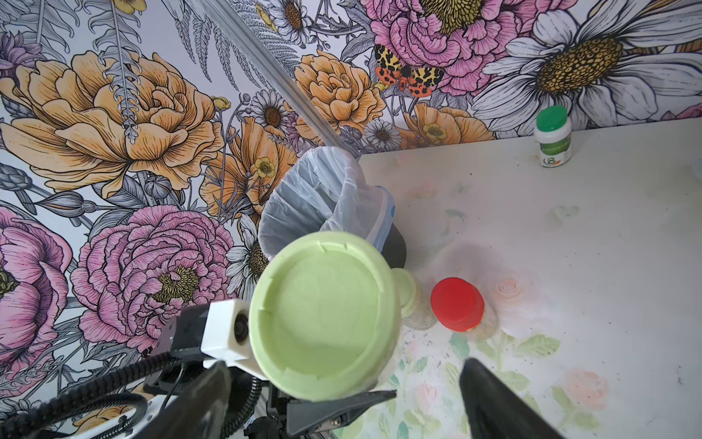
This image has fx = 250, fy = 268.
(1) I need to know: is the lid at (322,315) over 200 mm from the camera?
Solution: No
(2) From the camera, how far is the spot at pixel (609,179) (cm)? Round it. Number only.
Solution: 41
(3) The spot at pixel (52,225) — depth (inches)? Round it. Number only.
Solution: 18
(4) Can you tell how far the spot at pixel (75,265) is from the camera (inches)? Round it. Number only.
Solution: 19
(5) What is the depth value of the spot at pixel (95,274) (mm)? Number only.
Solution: 512
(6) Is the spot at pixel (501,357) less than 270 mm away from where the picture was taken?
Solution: No
